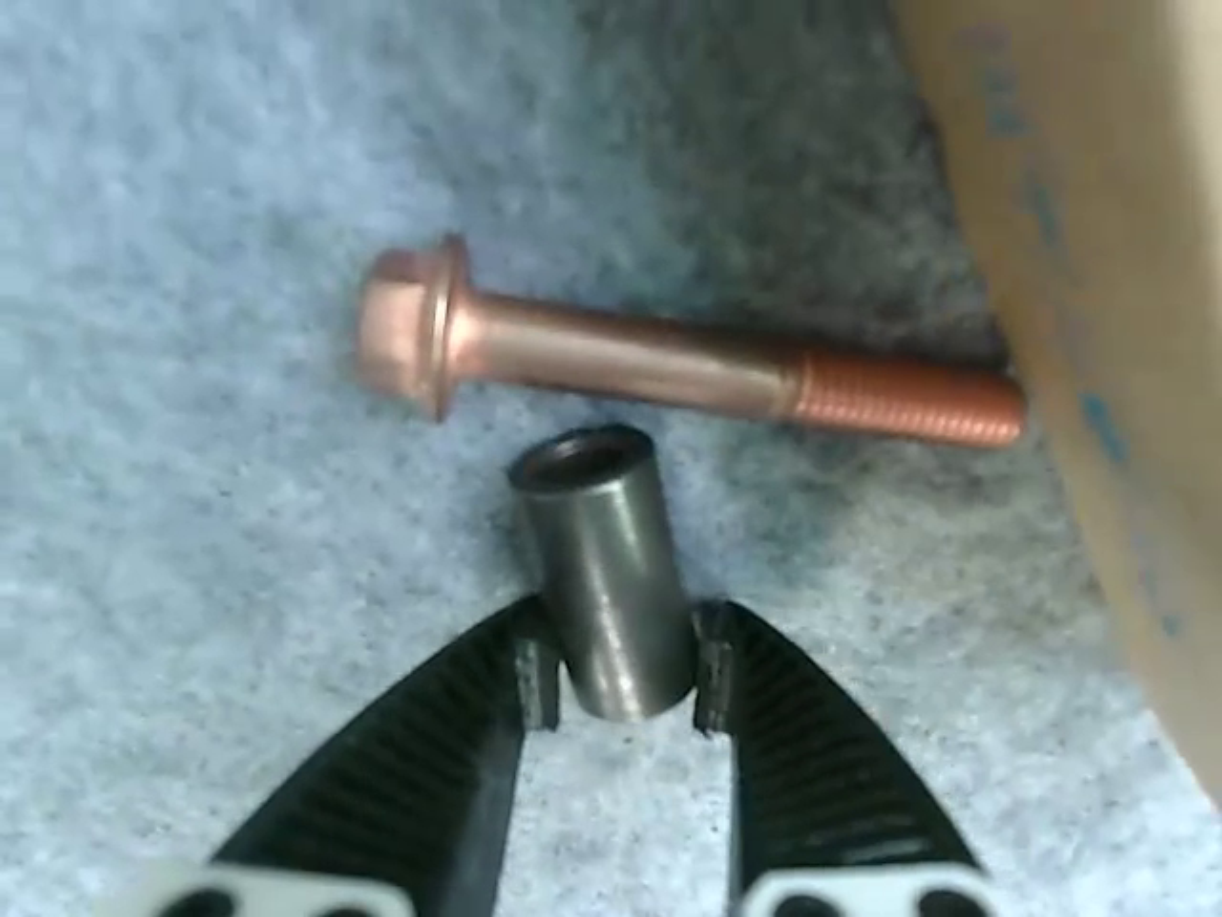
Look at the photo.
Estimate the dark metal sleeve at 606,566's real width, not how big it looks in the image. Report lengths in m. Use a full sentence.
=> The physical width of the dark metal sleeve at 606,566 comes out to 0.017 meters.
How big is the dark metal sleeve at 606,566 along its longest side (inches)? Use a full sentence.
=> The real-world length of the dark metal sleeve at 606,566 comes to approximately 1.5 inches.
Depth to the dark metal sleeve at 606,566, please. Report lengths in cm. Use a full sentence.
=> In this image, the depth of the dark metal sleeve at 606,566 is roughly 9.9 centimeters.
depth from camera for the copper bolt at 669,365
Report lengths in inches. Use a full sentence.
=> The z-distance from the camera to the copper bolt at 669,365 is 3.7 inches.
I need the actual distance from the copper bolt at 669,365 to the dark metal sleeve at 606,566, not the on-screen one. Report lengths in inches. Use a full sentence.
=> Going straight from the copper bolt at 669,365 to the dark metal sleeve at 606,566 covers 1.0 inches.
